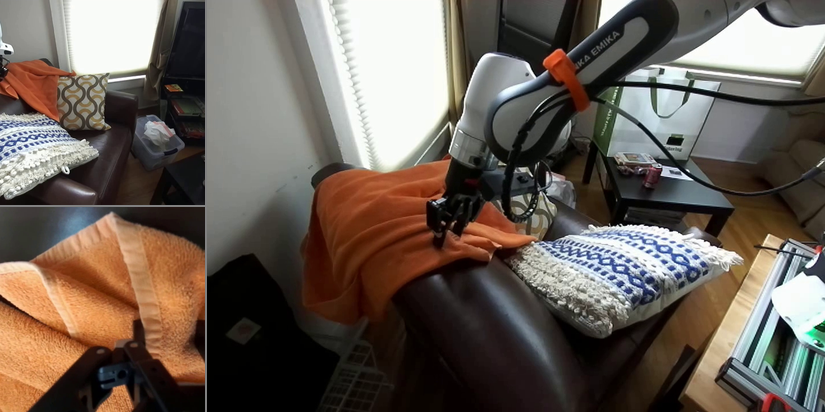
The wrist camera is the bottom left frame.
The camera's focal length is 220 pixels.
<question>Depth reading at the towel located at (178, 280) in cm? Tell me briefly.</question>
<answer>It's about 14.3cm away.</answer>
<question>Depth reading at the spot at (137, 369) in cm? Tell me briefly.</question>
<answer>It's about 9.7cm away.</answer>
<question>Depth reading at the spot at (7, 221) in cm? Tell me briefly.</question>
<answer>It's about 23.7cm away.</answer>
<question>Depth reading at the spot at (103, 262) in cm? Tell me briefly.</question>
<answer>It's about 16.4cm away.</answer>
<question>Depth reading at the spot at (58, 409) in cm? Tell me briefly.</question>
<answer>It's about 8.2cm away.</answer>
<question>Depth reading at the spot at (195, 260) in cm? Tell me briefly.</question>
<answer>It's about 14.5cm away.</answer>
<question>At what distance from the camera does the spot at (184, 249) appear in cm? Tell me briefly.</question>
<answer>Close to 14.3cm.</answer>
